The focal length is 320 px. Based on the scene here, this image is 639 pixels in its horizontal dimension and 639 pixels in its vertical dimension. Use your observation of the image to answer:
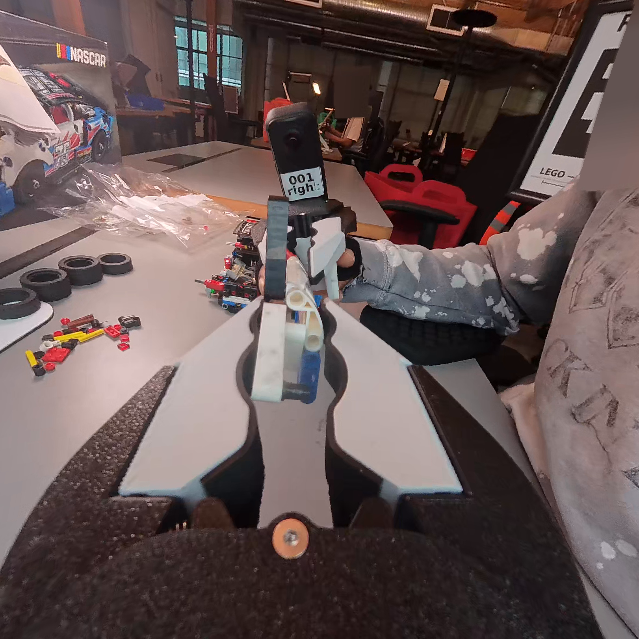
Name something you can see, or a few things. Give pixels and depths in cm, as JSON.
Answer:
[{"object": "half-built toy chassis", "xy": [238, 280], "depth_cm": 40.6}]

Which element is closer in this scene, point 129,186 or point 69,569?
point 69,569

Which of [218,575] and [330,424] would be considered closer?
[218,575]

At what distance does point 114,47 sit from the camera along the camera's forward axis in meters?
3.742

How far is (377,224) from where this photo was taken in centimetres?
75.1

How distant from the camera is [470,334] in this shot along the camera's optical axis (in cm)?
40.6

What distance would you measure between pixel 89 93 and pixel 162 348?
20.55 inches

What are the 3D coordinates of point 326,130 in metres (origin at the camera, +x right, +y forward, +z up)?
(0.061, 3.923, 2.238)

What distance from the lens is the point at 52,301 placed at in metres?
0.339

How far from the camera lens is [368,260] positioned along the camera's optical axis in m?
0.376

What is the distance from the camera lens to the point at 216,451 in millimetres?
67

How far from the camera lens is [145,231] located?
528 millimetres

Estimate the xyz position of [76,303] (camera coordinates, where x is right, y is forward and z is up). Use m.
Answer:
(-0.277, 0.345, 0.017)

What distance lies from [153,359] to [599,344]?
0.369m

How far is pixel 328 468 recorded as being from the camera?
0.079m

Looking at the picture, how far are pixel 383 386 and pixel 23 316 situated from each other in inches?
15.10

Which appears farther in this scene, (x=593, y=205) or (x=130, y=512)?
(x=593, y=205)

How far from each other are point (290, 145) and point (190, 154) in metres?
1.062
